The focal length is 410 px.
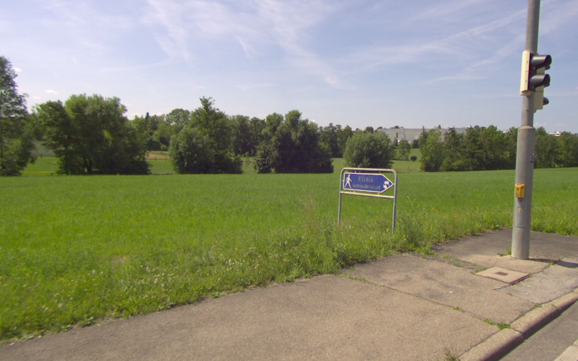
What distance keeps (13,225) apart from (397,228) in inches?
375

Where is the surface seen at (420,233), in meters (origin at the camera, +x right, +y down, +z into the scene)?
(2.28, 0.88, 7.02)

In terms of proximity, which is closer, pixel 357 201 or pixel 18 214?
pixel 18 214

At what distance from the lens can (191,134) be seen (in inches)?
2866

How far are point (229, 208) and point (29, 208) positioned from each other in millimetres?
6728

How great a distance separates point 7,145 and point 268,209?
199 ft

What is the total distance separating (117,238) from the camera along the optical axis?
886cm

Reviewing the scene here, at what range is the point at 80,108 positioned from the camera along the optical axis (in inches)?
2419

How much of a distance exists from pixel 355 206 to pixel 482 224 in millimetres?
6468

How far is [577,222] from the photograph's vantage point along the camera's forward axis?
8881mm

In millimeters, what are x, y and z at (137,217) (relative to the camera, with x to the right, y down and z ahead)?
(-4342, 1011, 11817)

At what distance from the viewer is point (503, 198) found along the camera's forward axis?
18817 millimetres

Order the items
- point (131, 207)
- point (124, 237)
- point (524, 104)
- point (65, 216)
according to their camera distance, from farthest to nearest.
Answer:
point (131, 207) → point (65, 216) → point (124, 237) → point (524, 104)

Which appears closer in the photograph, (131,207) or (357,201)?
(131,207)

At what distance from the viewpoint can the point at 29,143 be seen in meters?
57.6

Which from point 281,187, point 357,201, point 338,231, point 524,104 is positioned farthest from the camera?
point 281,187

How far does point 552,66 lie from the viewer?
20.6ft

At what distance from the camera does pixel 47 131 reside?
5777 centimetres

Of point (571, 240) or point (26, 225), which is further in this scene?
point (26, 225)

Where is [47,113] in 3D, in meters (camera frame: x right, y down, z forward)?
(-34.17, -9.11, 58.02)

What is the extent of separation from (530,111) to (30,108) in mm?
66016

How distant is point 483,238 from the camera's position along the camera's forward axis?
7.73m

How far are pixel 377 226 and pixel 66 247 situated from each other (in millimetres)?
5996
